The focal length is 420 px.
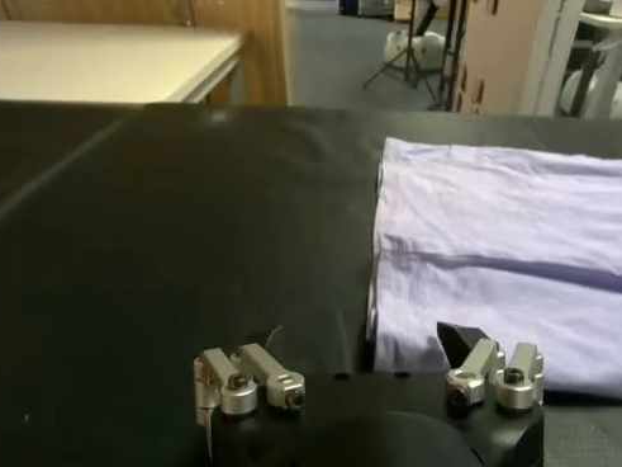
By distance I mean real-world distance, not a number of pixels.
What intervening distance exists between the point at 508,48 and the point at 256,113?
1068 millimetres

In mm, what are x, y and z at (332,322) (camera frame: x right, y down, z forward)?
(15, 58, 270)

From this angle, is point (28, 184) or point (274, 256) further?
point (28, 184)

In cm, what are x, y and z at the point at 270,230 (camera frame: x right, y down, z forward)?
(-3.3, -0.3, 35.6)

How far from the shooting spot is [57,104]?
619 millimetres

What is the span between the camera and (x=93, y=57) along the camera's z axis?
0.845 meters

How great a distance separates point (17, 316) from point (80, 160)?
0.771 ft

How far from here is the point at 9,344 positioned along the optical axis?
266 millimetres

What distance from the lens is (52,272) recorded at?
1.051ft

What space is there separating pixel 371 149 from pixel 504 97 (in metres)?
1.059

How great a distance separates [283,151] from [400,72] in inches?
133.50

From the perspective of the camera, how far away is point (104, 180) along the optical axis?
1.418ft

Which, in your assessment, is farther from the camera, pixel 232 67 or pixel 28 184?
pixel 232 67

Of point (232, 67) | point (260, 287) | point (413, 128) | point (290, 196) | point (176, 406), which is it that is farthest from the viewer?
point (232, 67)

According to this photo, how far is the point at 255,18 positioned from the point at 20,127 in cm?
66.0

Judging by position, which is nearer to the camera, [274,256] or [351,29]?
[274,256]

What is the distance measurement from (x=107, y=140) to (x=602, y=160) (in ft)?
1.841

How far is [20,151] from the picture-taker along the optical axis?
49.1cm

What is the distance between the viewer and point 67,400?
0.233 m

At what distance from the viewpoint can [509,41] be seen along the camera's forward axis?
1.256 m

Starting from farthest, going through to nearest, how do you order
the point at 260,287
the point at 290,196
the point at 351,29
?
the point at 351,29 > the point at 290,196 > the point at 260,287

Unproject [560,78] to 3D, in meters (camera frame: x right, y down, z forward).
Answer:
(0.716, -0.445, 1.140)

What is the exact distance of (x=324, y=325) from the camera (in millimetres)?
268
